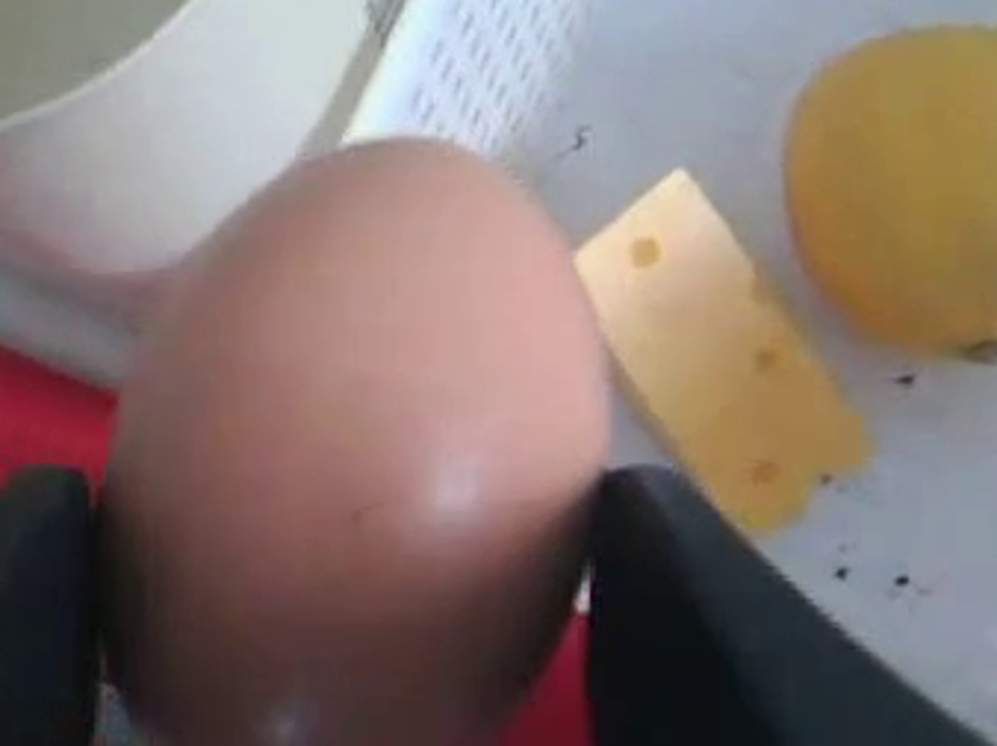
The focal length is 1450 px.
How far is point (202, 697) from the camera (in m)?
0.108
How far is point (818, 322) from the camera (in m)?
0.303
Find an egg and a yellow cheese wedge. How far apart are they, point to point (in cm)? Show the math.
Egg: at (364, 405), depth ≈ 10.6 cm
Yellow cheese wedge: at (718, 367), depth ≈ 28.3 cm
Difference in the image plane ≈ 7.5 cm
Depth difference = 28.3 − 10.6 = 17.7 cm
Straight-line distance = √(difference in the image plane² + depth difference²) = √(7.5² + 17.7²) = 19.2 cm
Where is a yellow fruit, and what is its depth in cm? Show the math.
Location: (954, 166)
Opposite edges: (955, 28), (955, 355)
Apparent size = 355 − 28 = 327 px
Physical size ≈ 6.0 cm
Distance = focal length × physical size ÷ apparent size = 1450 × 6.0 ÷ 327 = 26.6 cm
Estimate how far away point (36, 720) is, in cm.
10.2
